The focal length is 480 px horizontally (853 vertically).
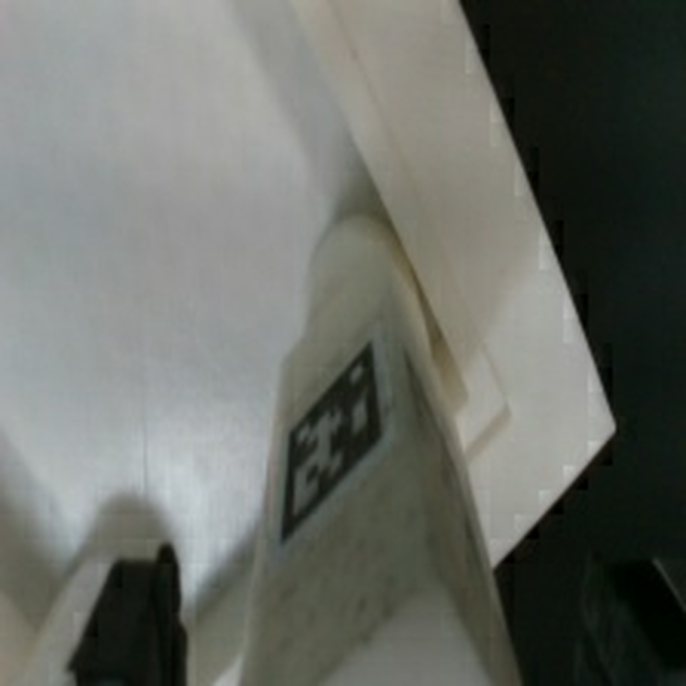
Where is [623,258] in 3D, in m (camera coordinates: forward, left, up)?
(0.143, -0.081, 0.013)

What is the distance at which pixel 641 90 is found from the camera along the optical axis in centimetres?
13.2

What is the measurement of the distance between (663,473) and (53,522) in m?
0.202

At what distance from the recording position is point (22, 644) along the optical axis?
167 millimetres

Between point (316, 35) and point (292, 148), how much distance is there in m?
0.033

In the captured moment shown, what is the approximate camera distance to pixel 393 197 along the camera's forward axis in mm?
110

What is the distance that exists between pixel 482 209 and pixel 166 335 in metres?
0.093

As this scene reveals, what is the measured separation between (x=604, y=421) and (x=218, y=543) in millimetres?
119

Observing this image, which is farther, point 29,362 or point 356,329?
point 29,362

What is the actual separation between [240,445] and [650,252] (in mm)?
128

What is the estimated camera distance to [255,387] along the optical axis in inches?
5.89

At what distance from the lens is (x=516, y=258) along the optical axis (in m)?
0.114

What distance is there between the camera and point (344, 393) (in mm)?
90

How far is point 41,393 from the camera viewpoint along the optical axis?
0.489 ft

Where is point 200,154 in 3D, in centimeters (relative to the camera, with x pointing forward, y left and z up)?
(13.3, 4.0, 2.8)

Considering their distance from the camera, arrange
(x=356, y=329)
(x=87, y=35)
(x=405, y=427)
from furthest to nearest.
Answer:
(x=87, y=35)
(x=356, y=329)
(x=405, y=427)

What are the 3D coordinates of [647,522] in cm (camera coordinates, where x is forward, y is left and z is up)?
(16.5, -10.2, -3.5)

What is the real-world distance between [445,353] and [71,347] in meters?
0.110

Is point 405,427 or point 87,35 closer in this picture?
point 405,427

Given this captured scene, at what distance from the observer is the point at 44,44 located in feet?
0.413

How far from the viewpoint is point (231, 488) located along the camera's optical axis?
0.518 ft

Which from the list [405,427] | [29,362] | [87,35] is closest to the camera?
[405,427]

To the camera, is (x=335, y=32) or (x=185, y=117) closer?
(x=335, y=32)
